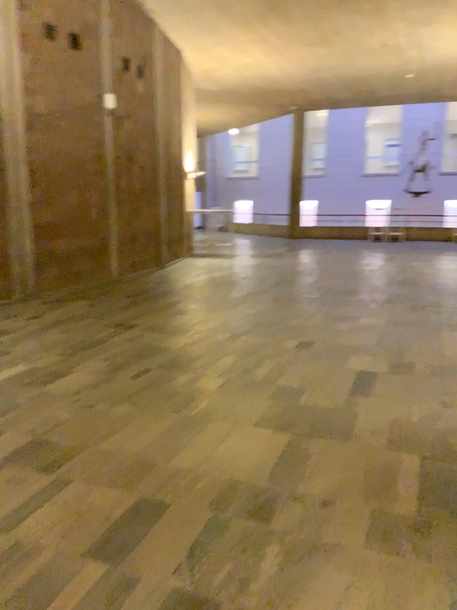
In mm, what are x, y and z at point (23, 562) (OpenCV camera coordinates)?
(-781, 1011, 1941)

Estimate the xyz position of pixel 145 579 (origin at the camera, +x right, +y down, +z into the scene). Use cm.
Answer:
(-30, 103, 185)

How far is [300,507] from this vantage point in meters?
2.28

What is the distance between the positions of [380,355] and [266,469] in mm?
2273

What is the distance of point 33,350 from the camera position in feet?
15.0

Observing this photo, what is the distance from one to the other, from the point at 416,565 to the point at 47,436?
205 centimetres

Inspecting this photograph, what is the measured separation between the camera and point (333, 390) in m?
3.70

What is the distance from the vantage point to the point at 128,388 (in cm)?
369

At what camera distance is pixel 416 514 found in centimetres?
223

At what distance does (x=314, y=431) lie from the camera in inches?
120

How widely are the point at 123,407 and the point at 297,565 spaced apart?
5.74ft

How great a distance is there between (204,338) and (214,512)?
276 centimetres

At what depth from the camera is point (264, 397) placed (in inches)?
140

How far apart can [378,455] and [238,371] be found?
5.08 ft

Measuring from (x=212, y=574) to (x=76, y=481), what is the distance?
3.01ft

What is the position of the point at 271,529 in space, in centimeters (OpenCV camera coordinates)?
(18, 97, 213)

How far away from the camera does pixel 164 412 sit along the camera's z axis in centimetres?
329

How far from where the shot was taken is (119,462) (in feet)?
8.71
